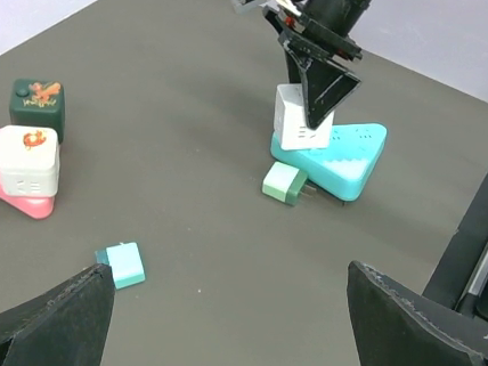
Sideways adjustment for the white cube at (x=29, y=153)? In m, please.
left 0.210
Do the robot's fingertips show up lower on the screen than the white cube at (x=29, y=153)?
yes
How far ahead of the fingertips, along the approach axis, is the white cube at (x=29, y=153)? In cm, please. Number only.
26.7
